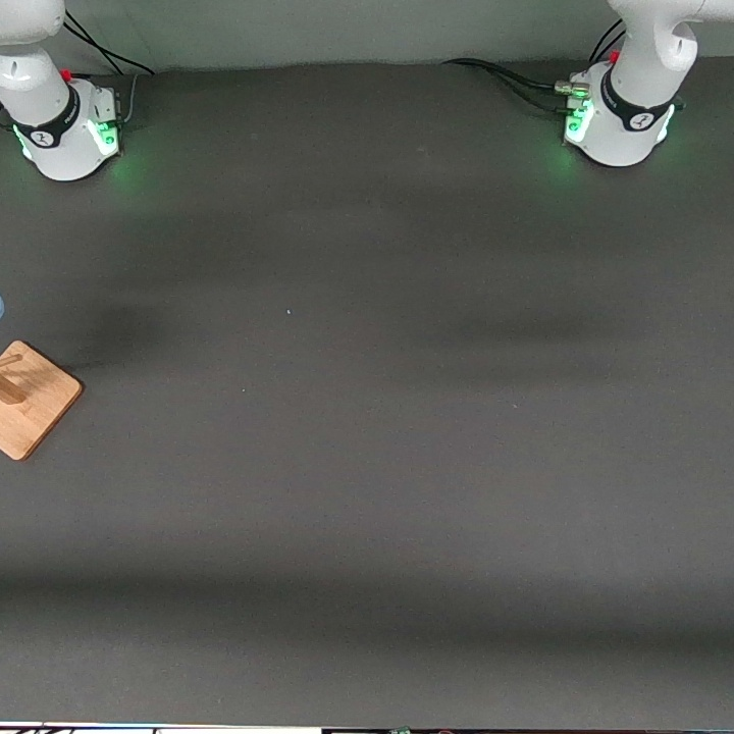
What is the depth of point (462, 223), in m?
1.20
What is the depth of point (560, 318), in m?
1.12
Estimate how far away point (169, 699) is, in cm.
94.7
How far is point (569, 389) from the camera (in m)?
1.08
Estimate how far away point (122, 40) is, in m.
1.30
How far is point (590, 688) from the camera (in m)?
0.93
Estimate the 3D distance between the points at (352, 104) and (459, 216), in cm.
31.6
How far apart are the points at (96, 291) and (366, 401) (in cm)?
51.9
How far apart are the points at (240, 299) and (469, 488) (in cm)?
50.2
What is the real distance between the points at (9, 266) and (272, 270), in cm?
48.1
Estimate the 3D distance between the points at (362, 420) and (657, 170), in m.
0.72
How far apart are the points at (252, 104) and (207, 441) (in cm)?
67.3
